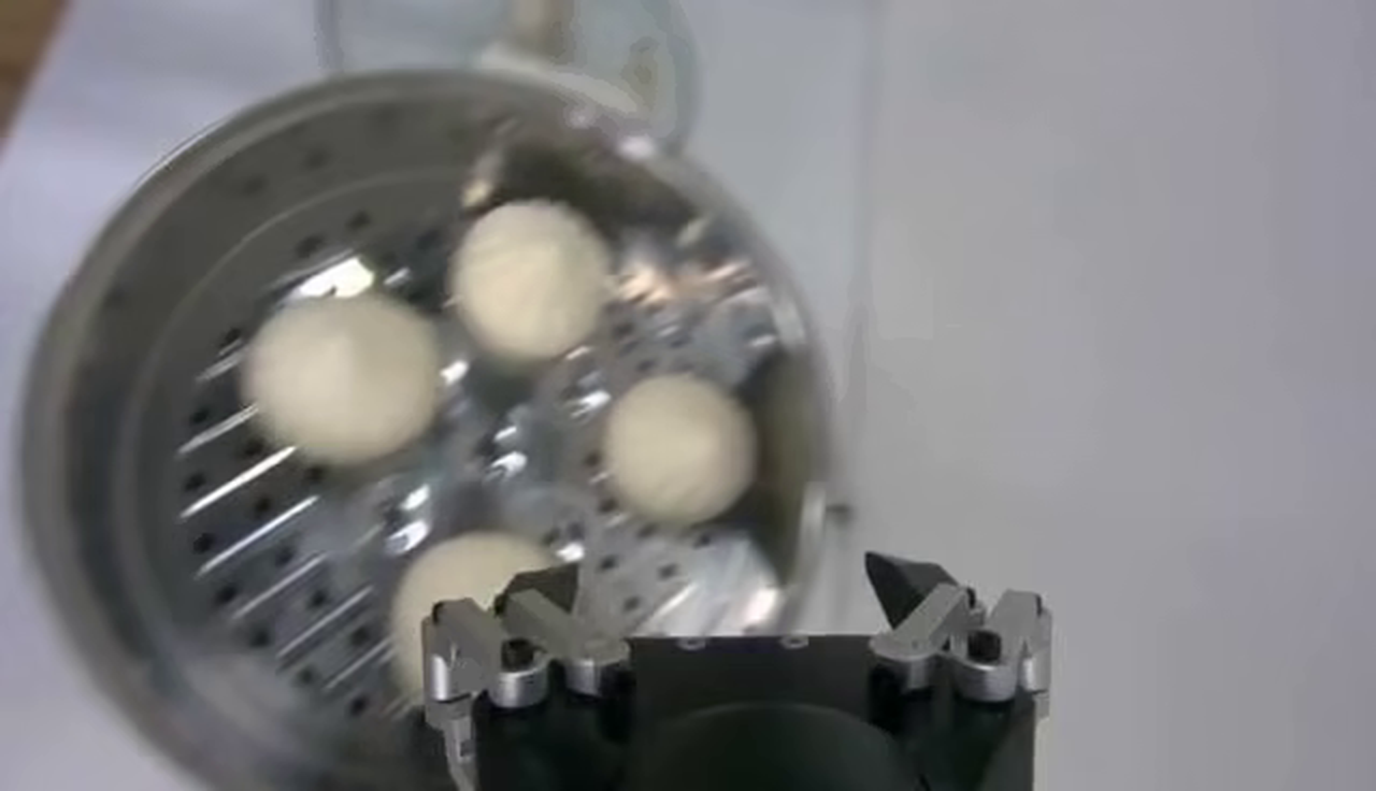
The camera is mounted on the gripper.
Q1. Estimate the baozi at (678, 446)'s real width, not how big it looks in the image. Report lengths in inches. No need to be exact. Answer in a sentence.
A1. To grasp the baozi at (678, 446), the gripper must open about 3 in.

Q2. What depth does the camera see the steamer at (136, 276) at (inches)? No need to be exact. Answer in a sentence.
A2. Measured from the camera, the steamer at (136, 276) is 10 in away.

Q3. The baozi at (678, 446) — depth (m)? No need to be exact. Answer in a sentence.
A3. The estimated depth of the baozi at (678, 446) from the camera is 0.32 m.

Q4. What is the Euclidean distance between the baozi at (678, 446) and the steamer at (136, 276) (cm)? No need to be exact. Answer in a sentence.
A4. The distance of the baozi at (678, 446) from the steamer at (136, 276) is about 22 cm.

